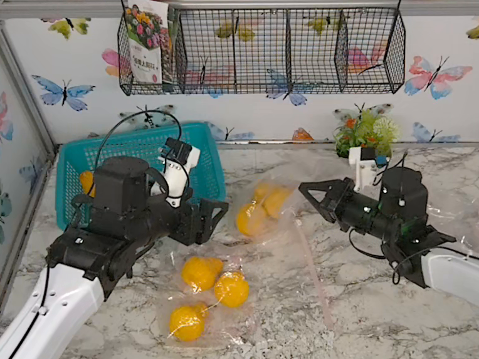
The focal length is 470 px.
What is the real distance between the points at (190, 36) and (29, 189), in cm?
58.1
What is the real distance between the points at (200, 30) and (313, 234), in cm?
49.8
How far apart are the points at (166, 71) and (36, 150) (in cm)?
50.0
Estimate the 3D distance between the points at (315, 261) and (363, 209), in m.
0.28
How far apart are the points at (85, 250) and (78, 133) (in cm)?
78.5
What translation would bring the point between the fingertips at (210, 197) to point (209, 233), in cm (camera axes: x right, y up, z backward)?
0.5, -5.2, 7.3
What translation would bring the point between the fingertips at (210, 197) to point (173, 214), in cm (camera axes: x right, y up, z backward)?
-4.4, -2.3, 10.1
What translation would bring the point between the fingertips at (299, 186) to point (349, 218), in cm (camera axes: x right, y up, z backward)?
7.5, -5.4, 7.7
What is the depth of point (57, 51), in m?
1.05
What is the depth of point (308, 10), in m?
0.94
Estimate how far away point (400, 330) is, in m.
0.92
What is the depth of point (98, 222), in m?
0.58
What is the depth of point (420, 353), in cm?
89.0
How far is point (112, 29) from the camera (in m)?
0.90
